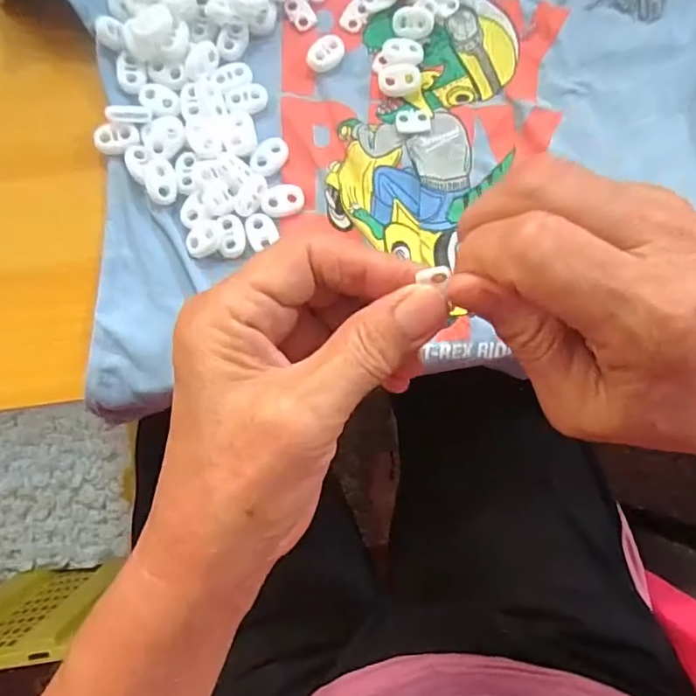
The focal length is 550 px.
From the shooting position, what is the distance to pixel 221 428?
0.163 meters

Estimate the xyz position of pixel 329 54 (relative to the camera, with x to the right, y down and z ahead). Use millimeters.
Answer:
(-10, -157, 294)

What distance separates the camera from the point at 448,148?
0.973ft

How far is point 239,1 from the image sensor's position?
0.933 feet

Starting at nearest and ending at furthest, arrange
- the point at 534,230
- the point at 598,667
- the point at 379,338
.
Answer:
the point at 534,230 < the point at 379,338 < the point at 598,667

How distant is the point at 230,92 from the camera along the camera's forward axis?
0.950 feet

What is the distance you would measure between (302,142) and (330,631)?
0.313 metres

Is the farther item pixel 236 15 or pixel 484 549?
pixel 484 549

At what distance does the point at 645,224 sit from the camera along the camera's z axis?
151 millimetres

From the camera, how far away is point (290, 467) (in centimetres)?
16.2

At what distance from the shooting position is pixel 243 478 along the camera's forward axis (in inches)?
6.31

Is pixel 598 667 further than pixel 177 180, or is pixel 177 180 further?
pixel 598 667

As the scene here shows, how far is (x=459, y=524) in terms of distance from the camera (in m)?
0.403

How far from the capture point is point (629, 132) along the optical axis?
0.302 m

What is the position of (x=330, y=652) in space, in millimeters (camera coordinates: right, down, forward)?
(-12, 205, 368)

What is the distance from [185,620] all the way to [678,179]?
1.034ft

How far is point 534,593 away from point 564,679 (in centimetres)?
5.2

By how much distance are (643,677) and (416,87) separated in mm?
392

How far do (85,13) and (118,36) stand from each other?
0.060ft

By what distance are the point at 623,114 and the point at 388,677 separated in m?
0.361

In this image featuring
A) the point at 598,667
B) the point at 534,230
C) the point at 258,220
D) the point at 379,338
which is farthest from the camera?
the point at 598,667

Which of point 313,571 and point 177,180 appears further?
point 313,571

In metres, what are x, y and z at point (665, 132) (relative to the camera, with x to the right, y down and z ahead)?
(0.174, -0.118, 0.301)
